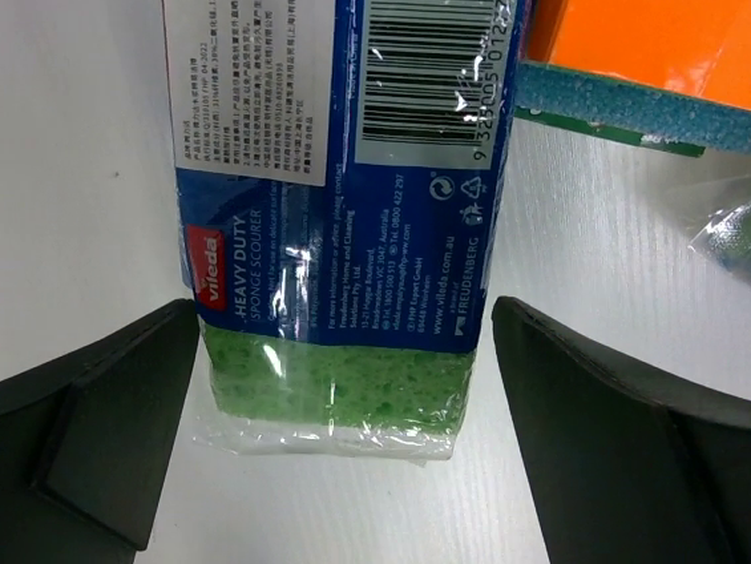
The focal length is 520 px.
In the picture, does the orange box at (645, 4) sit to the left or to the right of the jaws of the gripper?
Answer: Right
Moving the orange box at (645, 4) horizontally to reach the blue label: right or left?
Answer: Left
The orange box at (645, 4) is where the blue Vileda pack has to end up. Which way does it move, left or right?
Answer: Right
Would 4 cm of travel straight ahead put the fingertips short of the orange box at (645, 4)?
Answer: No
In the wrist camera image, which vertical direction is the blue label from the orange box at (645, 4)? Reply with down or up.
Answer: Down
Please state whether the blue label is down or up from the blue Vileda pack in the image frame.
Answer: Down
